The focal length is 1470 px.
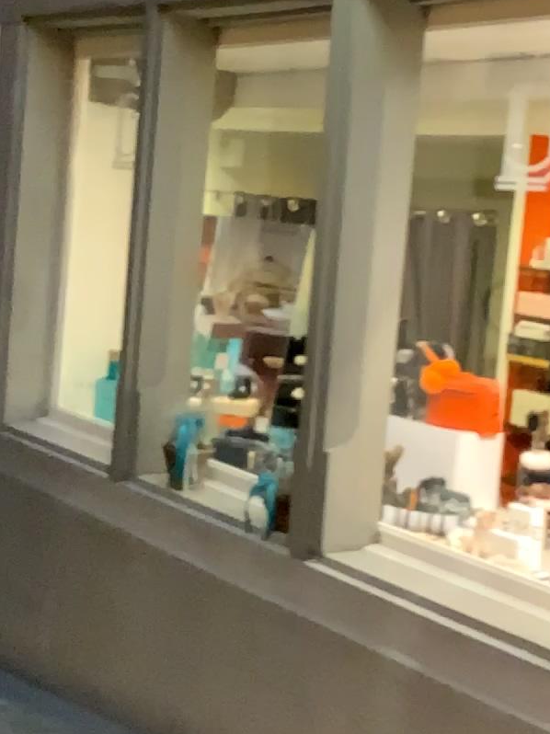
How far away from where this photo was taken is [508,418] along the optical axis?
495 cm

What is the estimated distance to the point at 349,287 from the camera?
4.24 meters

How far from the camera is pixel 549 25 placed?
12.5 feet

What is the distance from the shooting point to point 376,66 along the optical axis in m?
4.18

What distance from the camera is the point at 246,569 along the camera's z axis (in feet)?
14.9

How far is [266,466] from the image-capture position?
454 cm

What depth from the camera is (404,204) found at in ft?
14.1

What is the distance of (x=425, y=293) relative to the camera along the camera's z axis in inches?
172

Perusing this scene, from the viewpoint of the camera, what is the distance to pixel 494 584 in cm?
398
